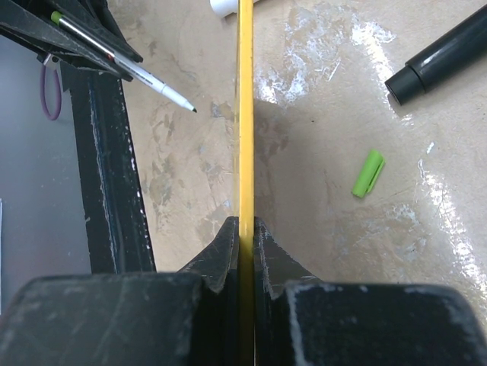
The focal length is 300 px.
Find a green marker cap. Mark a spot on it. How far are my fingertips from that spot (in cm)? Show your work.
Where the fingertips would meet: at (246, 223), depth ≈ 14.9 cm
Green marker cap: at (374, 163), depth ≈ 25.4 cm
Ahead = object depth − fingertip depth = 25.4 − 14.9 = 10.5 cm
Right of the fingertips ≈ 10.8 cm
Down from the fingertips ≈ -3.9 cm
Total distance = √(ahead² + right² + down²) = √(10.5² + 10.8² + (-3.9)²) = 15.6 cm
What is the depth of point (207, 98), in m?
0.36
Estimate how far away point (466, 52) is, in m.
0.22
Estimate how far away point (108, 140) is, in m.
0.44
